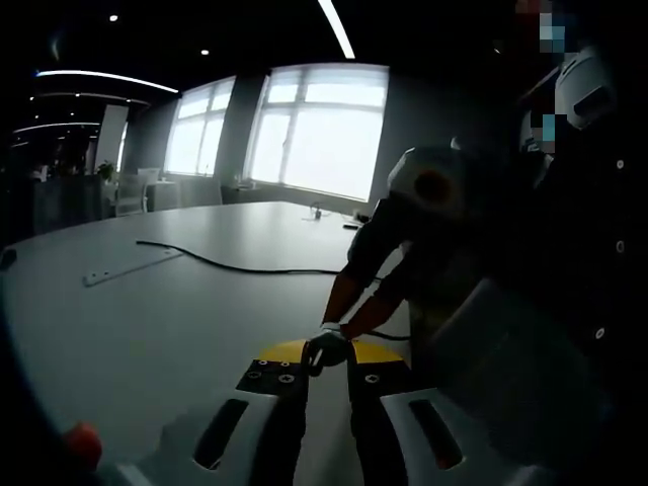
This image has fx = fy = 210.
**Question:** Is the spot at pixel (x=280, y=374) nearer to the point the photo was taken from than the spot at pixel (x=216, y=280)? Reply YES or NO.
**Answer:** YES

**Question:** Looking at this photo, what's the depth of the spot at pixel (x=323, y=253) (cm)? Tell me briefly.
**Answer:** Looks like 73.9cm.

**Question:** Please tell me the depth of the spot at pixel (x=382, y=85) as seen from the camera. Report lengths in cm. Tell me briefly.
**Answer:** Somewhere near 201.7cm.

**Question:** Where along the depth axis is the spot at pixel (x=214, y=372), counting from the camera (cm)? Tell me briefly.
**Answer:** Its depth is about 19.9cm.

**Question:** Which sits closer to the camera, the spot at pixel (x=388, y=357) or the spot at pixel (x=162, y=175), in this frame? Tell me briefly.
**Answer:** It's the spot at pixel (x=388, y=357).

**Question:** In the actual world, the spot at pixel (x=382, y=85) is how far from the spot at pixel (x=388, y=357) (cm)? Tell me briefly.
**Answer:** It comes to 284.5cm.

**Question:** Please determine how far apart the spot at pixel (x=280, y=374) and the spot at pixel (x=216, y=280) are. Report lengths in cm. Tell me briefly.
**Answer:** I get 39.8cm.

